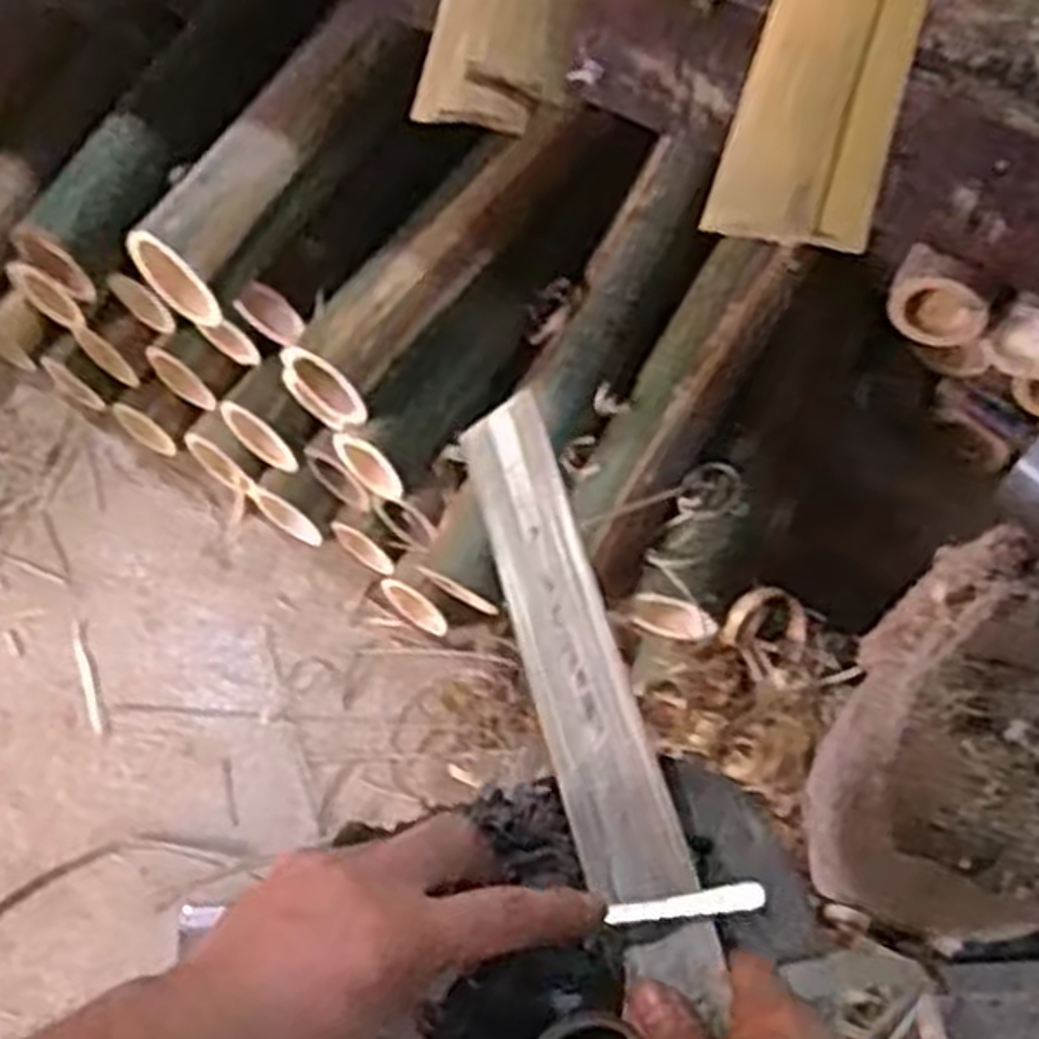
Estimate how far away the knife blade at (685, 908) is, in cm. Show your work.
Edges: (603, 922), (766, 895)
True span: about 5.7 cm
Span in pixels = sqrt((766 - 603)^2 + (922 - 895)^2) = 165 px
Focal length: about 1220 px
Depth = focal length * true span / span in pixels = 1220 * 5.7 / 165 = 42.1 cm
